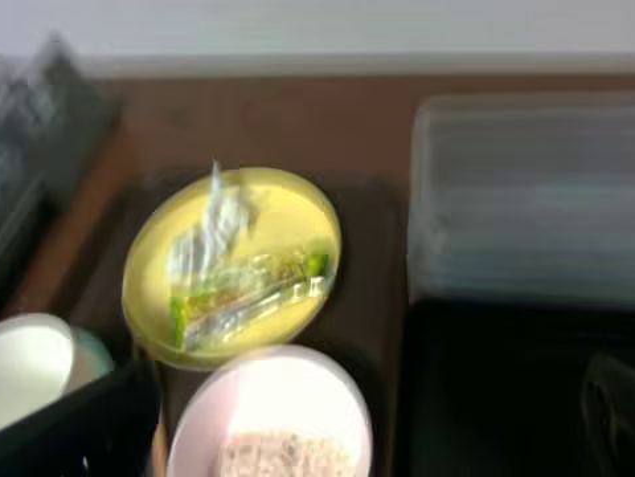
Give the distance from the end effector fingertips to the white bowl located at (282, 390). Reply in plain English.

Roughly 8.5 inches.

